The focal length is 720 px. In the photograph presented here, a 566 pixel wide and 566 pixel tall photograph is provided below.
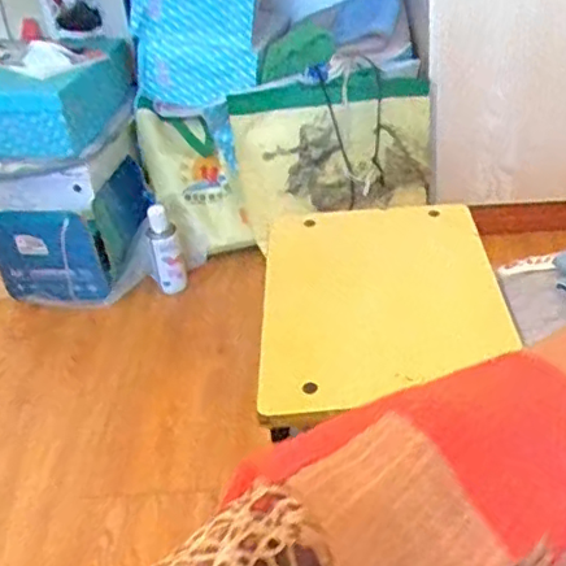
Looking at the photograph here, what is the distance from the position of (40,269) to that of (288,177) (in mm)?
523

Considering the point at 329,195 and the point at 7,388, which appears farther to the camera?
the point at 7,388

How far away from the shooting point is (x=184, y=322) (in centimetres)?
143.5

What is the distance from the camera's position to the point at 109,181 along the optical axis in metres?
1.413

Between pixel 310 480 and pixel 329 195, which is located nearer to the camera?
pixel 310 480

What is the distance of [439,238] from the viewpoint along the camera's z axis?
2.781ft

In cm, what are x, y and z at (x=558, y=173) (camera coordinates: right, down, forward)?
(54.2, -21.6, 139.8)

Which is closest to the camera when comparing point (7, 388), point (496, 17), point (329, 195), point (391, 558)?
point (391, 558)

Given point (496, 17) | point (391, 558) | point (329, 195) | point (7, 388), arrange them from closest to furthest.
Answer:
point (391, 558)
point (496, 17)
point (329, 195)
point (7, 388)

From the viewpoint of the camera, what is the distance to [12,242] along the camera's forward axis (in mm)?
1411

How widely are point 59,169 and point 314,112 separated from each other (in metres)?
0.503

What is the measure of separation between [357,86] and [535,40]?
0.332 m

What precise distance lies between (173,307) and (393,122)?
0.562 meters

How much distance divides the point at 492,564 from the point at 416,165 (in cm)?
126.5

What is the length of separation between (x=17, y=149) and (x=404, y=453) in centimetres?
126.3

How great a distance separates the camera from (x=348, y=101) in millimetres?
1298

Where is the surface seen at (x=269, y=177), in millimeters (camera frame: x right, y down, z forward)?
(-26, -205, 1395)

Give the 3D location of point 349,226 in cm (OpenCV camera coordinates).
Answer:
(8.0, -6.7, 86.0)

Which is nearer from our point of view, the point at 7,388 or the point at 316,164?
the point at 316,164

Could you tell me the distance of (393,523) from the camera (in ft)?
0.604

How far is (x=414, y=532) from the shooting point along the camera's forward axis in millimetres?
184

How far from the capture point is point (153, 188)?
1.516 m

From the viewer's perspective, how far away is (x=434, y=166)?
4.598 feet
